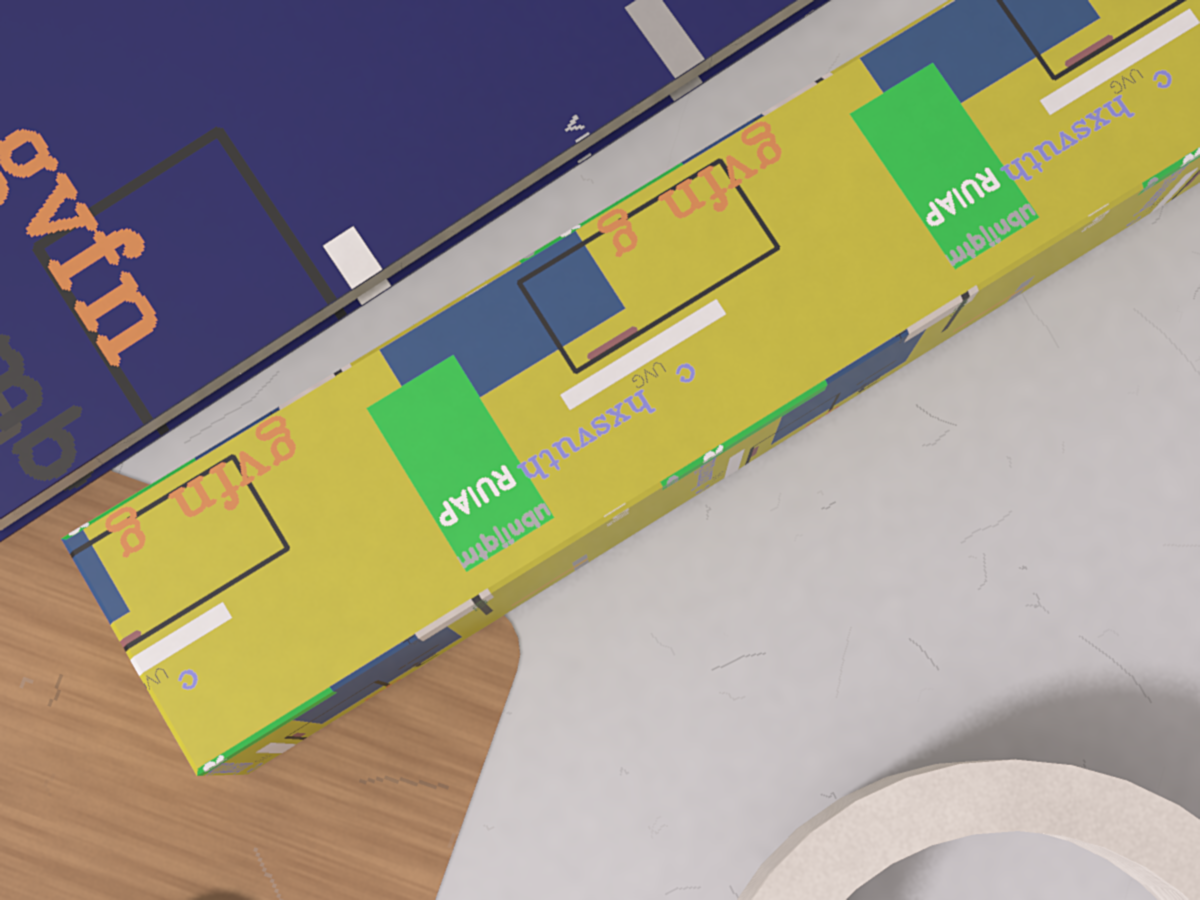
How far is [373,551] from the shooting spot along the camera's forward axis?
0.276m

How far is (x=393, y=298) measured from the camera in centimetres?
32.1

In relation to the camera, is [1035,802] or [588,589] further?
[588,589]

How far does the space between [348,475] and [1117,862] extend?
0.449 feet

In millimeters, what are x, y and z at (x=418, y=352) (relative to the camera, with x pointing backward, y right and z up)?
(-281, -27, 15)

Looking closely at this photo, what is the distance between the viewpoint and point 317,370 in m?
0.320

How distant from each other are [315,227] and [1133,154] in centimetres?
13.2

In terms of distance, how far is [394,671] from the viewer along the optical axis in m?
0.295

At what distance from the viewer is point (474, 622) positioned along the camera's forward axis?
0.296 m

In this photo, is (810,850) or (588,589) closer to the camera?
(810,850)

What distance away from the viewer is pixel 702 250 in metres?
0.283

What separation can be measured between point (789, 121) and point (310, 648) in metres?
0.108

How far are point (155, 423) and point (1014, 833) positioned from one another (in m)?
0.158

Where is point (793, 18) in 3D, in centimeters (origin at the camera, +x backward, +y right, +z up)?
(-32.7, 3.4, 7.6)

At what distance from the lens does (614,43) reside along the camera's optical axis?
0.315 metres

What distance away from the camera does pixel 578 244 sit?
0.930ft

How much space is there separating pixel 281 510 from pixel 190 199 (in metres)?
0.065

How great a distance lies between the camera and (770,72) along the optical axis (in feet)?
1.071

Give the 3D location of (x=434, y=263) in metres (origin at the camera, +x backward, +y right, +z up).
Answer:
(-0.322, -0.029, 0.032)

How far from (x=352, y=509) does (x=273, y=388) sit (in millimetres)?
50
